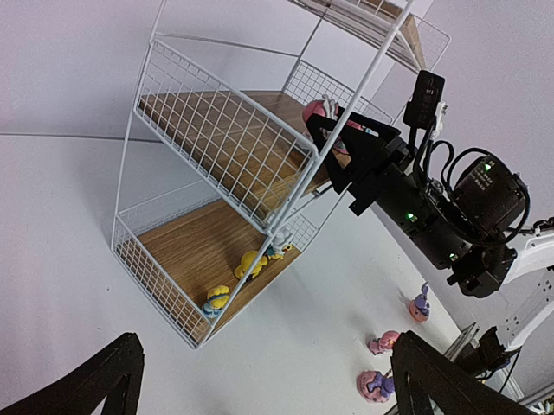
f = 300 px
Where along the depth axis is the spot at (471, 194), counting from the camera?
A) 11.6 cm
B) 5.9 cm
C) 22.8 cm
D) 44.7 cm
C) 22.8 cm
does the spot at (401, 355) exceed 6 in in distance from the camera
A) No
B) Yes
A) No
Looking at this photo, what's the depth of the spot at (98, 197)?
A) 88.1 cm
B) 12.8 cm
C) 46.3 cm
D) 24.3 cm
C) 46.3 cm
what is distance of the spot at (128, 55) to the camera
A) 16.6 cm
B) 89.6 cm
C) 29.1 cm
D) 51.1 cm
D) 51.1 cm
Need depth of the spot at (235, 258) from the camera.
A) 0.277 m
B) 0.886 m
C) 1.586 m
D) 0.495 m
D) 0.495 m
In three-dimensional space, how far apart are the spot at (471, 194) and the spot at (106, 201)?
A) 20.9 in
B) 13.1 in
A) 20.9 in
